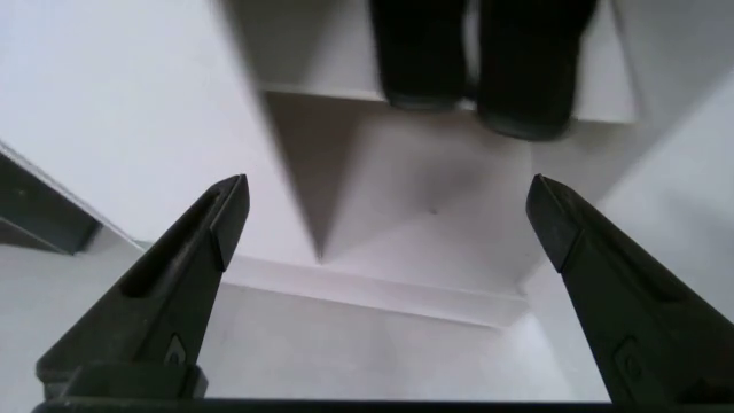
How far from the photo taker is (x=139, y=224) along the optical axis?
39.6cm

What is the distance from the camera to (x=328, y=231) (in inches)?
15.70

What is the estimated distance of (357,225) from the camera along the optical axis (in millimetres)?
402

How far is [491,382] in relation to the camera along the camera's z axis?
42.2 centimetres

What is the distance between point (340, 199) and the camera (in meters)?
0.418

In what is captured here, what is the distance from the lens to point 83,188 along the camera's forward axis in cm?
34.0

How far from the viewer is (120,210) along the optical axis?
37.4 centimetres

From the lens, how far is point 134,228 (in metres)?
0.409

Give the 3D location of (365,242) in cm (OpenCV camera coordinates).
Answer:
(-0.1, 3.9, 39.7)

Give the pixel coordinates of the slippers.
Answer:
(528,57)
